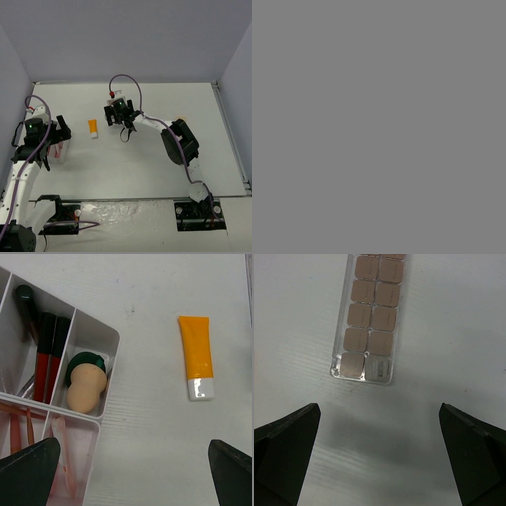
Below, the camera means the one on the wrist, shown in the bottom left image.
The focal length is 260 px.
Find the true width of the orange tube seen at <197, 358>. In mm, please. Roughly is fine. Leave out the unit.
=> 36
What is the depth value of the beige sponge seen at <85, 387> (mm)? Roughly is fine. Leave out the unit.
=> 250
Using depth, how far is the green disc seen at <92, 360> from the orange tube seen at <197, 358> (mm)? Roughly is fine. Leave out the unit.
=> 137
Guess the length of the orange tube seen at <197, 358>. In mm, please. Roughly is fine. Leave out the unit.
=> 115
